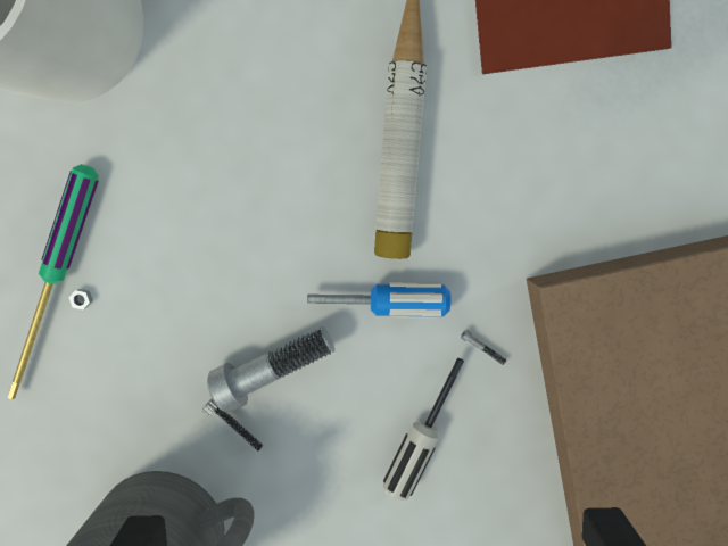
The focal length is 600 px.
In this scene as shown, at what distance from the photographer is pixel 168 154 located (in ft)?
1.034

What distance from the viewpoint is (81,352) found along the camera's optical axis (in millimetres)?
334

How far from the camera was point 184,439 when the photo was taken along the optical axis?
342 millimetres

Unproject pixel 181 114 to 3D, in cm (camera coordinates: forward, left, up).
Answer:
(31.2, 9.5, 8.2)

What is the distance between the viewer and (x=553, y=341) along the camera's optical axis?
30.4 centimetres

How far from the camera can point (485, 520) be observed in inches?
13.74

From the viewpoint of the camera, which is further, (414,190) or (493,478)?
(493,478)

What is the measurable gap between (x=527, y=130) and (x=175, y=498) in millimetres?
270

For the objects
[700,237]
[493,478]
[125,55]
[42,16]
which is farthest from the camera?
[493,478]

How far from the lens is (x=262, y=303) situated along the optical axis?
0.328 metres

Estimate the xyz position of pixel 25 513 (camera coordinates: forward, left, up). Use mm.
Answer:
(351, 197, -140)

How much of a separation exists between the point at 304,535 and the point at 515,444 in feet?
0.439

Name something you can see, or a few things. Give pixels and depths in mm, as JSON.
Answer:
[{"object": "box", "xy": [640, 389], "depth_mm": 307}, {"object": "marker", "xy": [402, 139], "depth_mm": 294}, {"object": "nut", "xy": [77, 303], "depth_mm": 327}, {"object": "bolt", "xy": [265, 369], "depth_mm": 314}, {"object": "screwdriver", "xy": [397, 299], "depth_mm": 309}]

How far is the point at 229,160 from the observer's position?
1.035 feet

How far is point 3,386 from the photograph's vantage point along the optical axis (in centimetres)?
33.7

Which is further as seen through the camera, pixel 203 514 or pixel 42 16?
pixel 203 514

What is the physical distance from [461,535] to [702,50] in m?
0.293

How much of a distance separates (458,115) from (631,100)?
0.291ft
